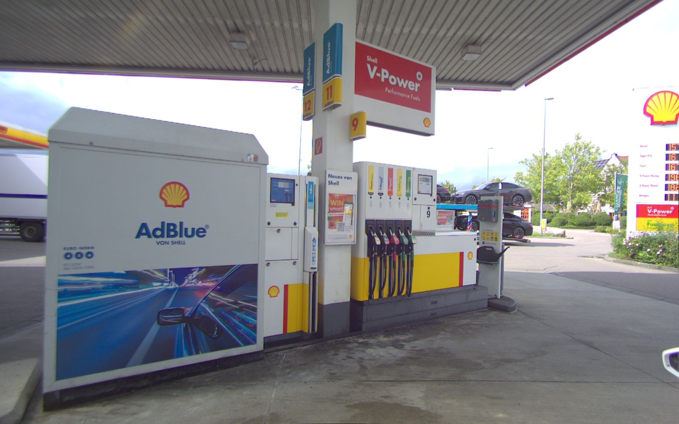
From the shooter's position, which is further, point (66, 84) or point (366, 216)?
point (366, 216)

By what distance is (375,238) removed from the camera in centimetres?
439

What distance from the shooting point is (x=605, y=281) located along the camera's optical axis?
8.78 meters

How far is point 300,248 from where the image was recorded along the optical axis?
4.00 m

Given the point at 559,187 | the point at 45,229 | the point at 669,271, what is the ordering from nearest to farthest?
the point at 45,229
the point at 669,271
the point at 559,187

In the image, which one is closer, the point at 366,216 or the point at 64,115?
the point at 64,115

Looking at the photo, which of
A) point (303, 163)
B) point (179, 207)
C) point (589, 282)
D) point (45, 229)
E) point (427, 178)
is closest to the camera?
point (45, 229)

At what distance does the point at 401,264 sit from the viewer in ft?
15.8

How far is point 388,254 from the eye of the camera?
15.3 feet

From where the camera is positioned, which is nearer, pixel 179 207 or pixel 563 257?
pixel 179 207

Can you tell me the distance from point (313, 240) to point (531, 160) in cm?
7650

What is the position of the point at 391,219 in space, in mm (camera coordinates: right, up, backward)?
(657, -64, -4647)

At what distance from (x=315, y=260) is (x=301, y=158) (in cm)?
124

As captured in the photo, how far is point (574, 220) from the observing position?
50.2m

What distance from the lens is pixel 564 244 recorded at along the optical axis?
812 inches

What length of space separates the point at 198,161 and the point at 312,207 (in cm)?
135

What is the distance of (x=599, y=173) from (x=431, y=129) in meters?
70.9

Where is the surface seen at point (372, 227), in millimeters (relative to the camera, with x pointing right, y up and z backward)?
(397, -158, -4551)

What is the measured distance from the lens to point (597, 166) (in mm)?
62022

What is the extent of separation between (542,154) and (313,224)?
80084 millimetres

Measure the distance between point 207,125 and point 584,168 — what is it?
68912 mm

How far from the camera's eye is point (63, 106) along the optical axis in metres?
2.75

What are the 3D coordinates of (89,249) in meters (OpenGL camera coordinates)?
(-2.04, -0.27, -2.81)
